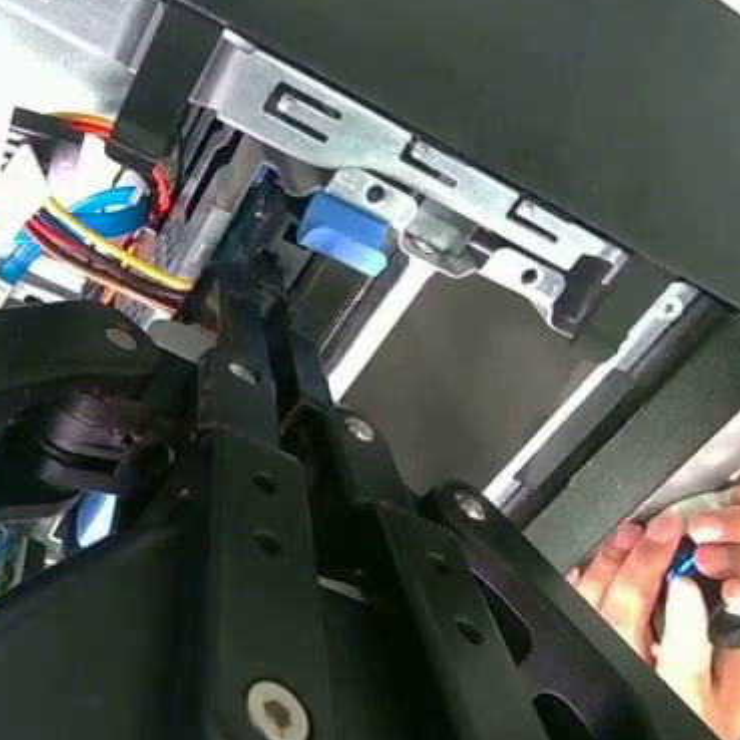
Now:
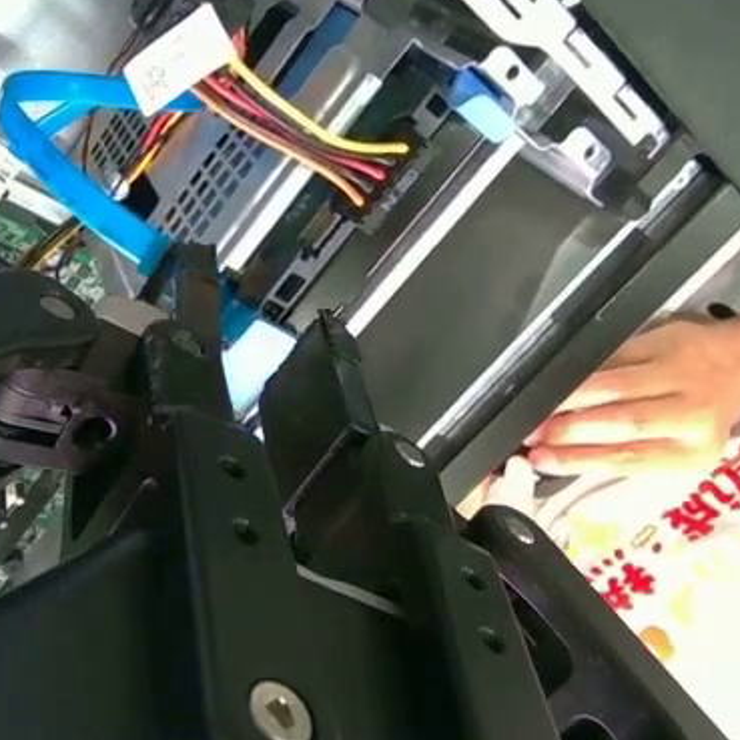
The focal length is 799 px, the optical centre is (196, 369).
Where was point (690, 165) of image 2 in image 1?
[678, 289]
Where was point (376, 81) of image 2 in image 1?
[225, 214]
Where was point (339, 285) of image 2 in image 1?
hidden
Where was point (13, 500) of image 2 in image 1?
hidden
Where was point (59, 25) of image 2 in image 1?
hidden
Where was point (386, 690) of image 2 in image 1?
on the gripper
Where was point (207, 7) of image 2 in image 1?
[24, 151]
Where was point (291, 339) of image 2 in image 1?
hidden
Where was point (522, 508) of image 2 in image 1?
[696, 660]
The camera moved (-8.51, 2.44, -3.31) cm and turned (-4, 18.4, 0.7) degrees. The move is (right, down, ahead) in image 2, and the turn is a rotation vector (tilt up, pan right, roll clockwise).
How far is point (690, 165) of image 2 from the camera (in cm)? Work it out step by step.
Match in image 1: (678, 289)
Lens distortion: too large to triangulate
Depth ~ 19.7 cm
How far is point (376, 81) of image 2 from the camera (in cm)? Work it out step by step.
Match in image 1: (225, 214)
Lens distortion: small
With the camera's turn undone = (225, 214) rotated by (4, -18.4, -0.7) degrees = (-42, 148)
Shift in x = -42 - 376 = -418 px
Pixels from centre = -42 - 196 = -238 px
Depth = (focal length * move right - pixels from centre * move ahead) / shift = (799 * (-8.51) - (-238) * (-3.31)) / (-418) = (-6799.49 - 787.78) / (-418) = -7587.27 / (-418) = 18.2 cm
